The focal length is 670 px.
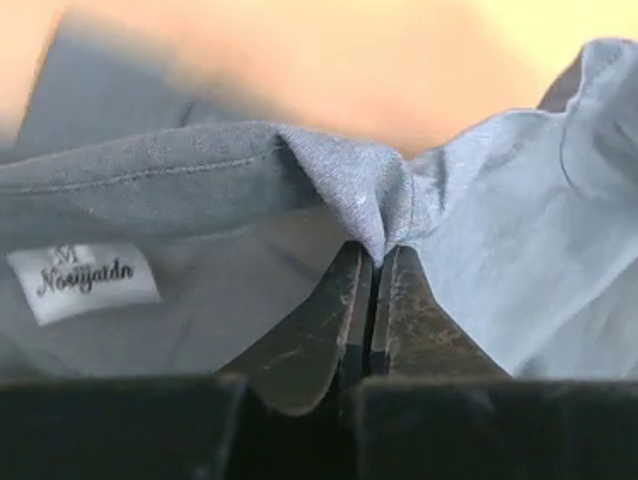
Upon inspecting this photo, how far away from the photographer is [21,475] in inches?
1.33

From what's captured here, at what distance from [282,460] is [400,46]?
0.363 metres

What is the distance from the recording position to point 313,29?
34.9 cm

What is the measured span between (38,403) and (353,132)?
0.344m

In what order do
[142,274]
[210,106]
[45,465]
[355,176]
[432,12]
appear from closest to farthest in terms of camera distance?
[45,465], [355,176], [142,274], [210,106], [432,12]

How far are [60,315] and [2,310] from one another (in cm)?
1.9

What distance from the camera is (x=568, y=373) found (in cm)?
27.5

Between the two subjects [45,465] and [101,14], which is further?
[101,14]

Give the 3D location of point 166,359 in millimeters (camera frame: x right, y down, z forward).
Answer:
(-60, 47, 282)

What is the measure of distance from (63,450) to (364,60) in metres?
0.356

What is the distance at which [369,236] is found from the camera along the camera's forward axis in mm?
133

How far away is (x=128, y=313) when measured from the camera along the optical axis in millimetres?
273

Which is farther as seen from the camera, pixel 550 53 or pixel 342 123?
pixel 550 53

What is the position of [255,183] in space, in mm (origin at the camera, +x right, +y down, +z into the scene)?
(-17, -15, 183)

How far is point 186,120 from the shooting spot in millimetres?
314

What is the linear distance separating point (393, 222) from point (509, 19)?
0.347m

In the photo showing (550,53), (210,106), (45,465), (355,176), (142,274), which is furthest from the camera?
(550,53)

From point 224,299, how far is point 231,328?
0.013 m

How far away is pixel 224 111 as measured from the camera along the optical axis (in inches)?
12.79

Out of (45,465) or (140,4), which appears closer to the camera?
(45,465)

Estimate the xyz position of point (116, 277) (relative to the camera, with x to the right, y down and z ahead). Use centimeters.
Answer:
(-7.5, 1.3, 26.5)

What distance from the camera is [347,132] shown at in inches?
14.49

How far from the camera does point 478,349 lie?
86 millimetres
